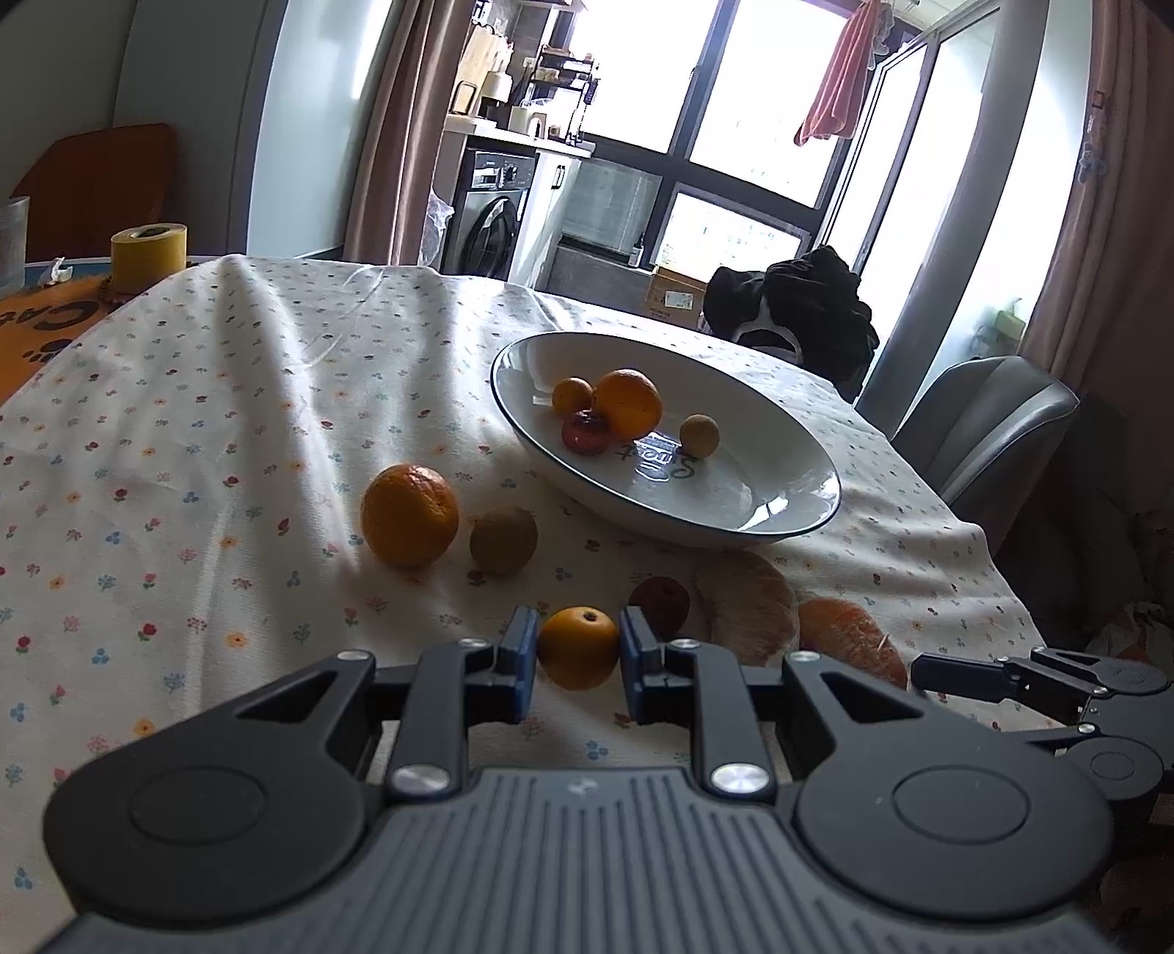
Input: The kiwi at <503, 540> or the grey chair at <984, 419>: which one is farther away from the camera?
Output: The grey chair
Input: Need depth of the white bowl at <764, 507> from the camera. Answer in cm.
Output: 29.7 centimetres
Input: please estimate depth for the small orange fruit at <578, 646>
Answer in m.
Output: 0.125 metres
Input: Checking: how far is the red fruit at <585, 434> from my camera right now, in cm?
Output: 28.8 centimetres
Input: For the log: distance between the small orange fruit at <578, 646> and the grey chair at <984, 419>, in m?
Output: 1.239 metres
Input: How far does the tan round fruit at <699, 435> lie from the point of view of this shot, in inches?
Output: 12.7 inches
